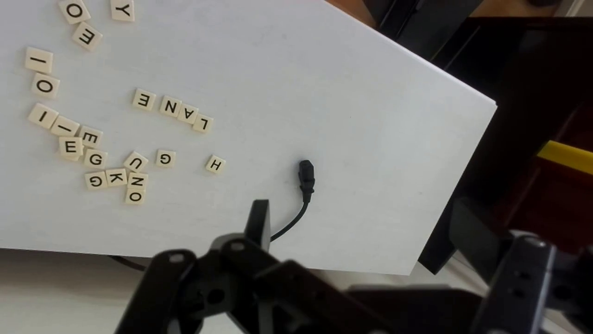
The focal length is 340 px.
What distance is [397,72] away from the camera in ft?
1.549

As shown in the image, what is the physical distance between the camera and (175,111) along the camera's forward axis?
1.197 feet

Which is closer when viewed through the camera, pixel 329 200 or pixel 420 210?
pixel 329 200

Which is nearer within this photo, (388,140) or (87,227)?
(87,227)

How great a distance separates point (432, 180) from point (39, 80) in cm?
55.3

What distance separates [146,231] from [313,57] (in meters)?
0.289

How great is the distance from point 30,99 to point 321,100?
30.3 cm

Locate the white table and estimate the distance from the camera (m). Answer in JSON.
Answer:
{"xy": [375, 120], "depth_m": 0.488}

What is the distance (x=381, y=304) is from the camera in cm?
9.0

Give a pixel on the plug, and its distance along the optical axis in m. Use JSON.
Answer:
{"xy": [305, 177], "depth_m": 0.448}

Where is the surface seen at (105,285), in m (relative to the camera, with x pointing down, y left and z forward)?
(0.146, 0.242, 0.427)

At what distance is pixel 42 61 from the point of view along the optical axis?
30.1cm

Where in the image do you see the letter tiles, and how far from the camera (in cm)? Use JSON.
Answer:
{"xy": [144, 99], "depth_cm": 34.8}

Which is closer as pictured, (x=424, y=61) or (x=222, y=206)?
(x=222, y=206)

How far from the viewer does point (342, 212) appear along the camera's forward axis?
52.8cm

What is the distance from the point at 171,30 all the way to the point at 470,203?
1.037 ft

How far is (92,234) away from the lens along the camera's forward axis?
1.241 ft

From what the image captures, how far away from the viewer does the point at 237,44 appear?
369 millimetres

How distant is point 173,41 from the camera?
1.120 ft

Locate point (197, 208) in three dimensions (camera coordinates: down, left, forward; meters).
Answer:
(0.049, 0.126, 0.421)
